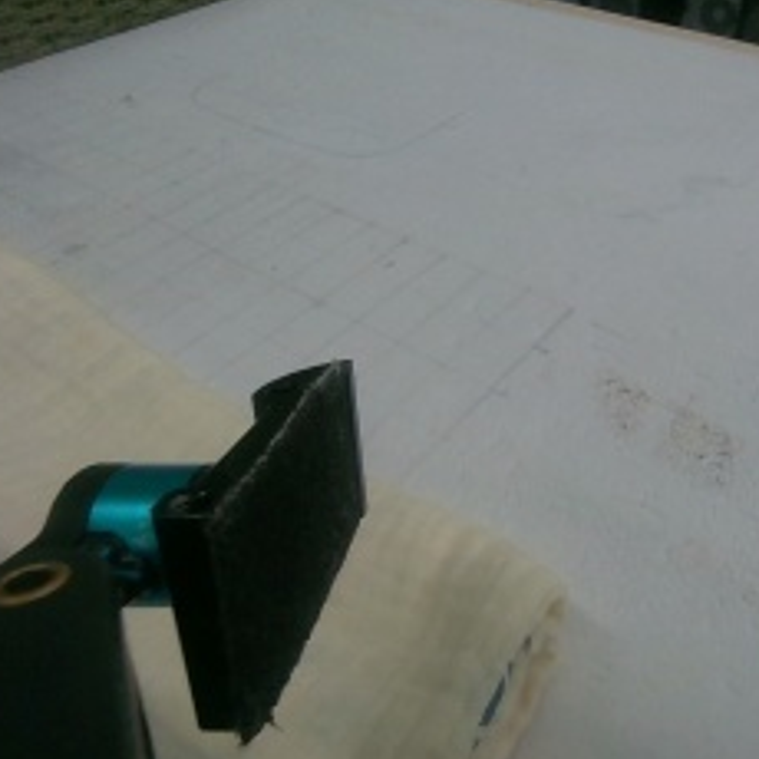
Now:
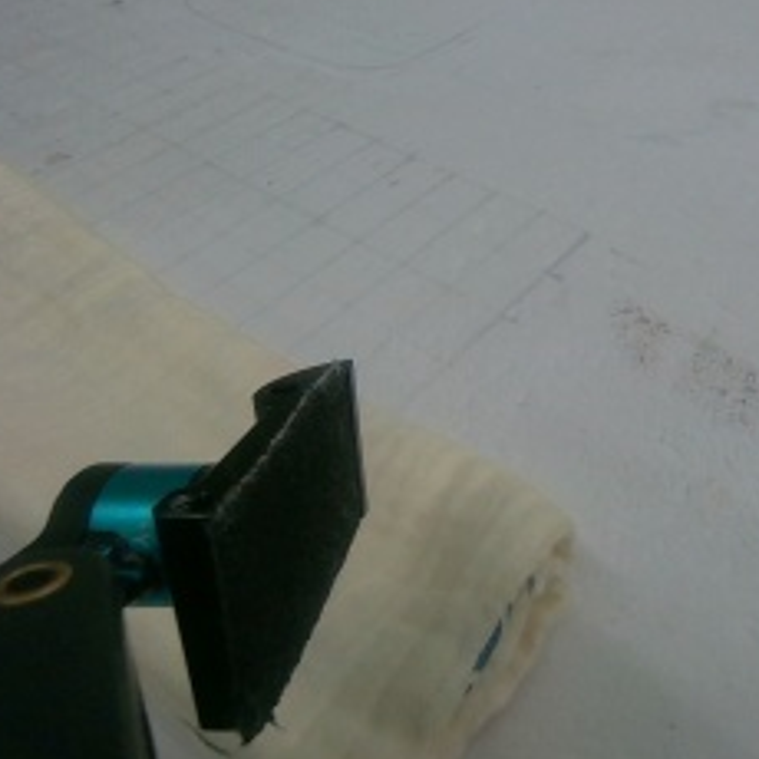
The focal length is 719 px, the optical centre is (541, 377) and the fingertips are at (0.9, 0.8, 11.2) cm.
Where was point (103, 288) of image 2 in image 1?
[122, 375]
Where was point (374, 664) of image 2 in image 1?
[389, 725]
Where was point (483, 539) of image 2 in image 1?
[484, 603]
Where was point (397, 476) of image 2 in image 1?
[401, 546]
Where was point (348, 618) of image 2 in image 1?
[364, 682]
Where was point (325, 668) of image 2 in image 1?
[346, 730]
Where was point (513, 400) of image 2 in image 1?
[506, 470]
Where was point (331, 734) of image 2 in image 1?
out of view
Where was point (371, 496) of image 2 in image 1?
[377, 563]
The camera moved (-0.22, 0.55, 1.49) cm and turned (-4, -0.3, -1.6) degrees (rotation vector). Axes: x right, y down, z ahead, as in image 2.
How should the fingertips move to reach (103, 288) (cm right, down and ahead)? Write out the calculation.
In image 1: (122, 375)
Lens distortion: small
Without the rotation = (122, 375) rotated by (4, 0.3, 1.6) degrees = (127, 313)
Disparity in y = 313 − 288 = 25 px
Pixels from centre = 313 − 377 = -64 px
Depth = (focal length × move down − pixels from centre × move ahead) / disparity = (719 × 0.55 − (-64) × 1.49) / 25 = (395.45 − (-95.36)) / 25 = 490.81 / 25 = 19.6 cm
Right of the camera ≈ -12.1 cm
Down from the camera ≈ -2.5 cm
Offset = (right, down, depth) − fingertips = (-12.1, -2.5, 19.6) − (0.9, 0.8, 11.2) = (-13.0, -3.3, 8.4) cm
Between the fingers? no
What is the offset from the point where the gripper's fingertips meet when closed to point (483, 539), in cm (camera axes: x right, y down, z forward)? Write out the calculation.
In image 1: (484, 603)
Lens distortion: small
Without the rotation = (484, 603) rotated by (4, 0.3, 1.6) degrees = (483, 547)
Disparity in y = 547 − 539 = 8 px, too small to triangulate
Depth ≈ 14.3 cm
Right of the camera = (x − centre x) × depth / focal length = (483 − 541) × 14.3 / 719 = -1.2 cm
Down from the camera = (y − centre y) × depth / focal length = (539 − 377) × 14.3 / 719 = 3.2 cm
Offset = (right, down, depth) − fingertips = (-1.2, 3.2, 14.3) − (0.9, 0.8, 11.2) = (-2.1, 2.4, 3.1) cm
Between the fingers? no
